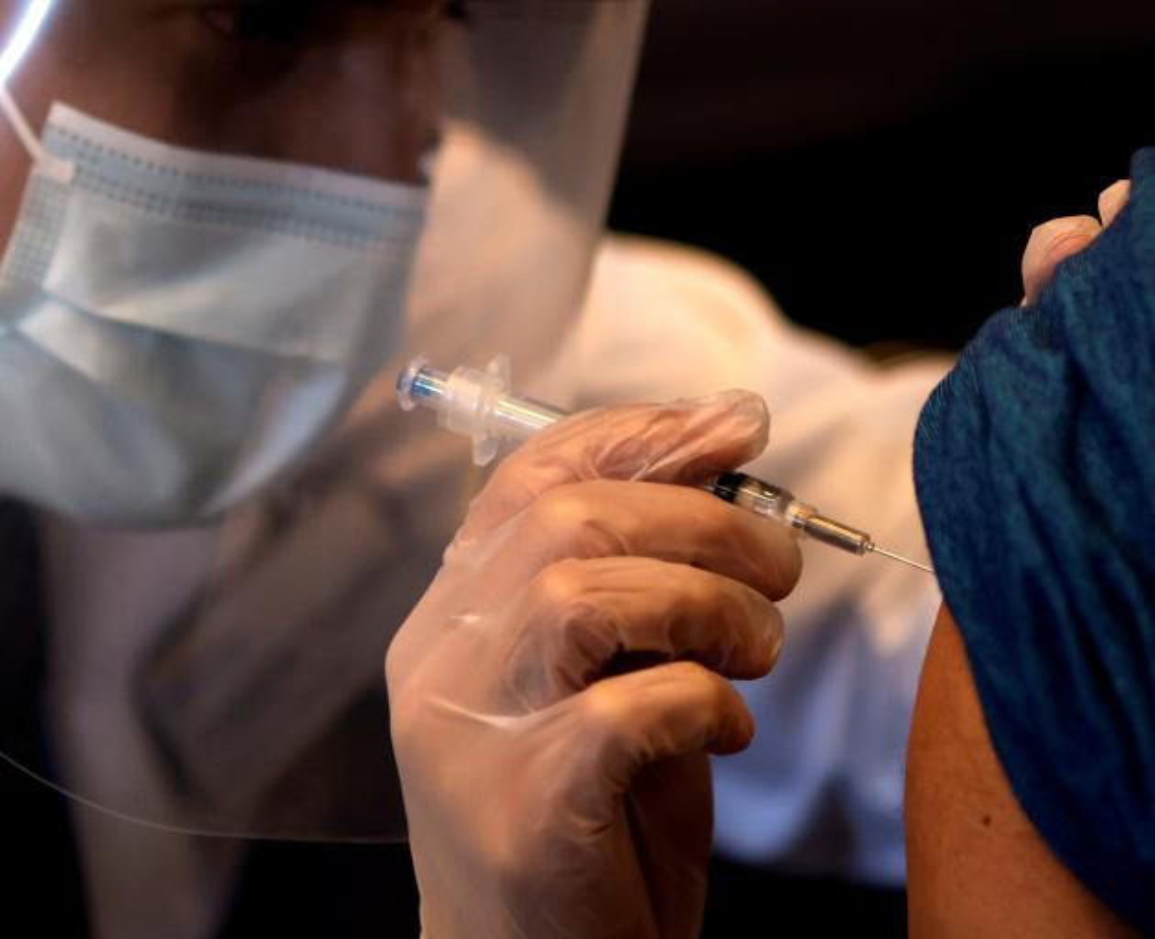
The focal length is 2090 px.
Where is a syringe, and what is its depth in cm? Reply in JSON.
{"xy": [523, 419], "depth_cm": 43.0}
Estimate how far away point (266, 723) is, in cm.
50.8
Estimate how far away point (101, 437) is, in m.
0.511
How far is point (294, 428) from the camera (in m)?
0.556
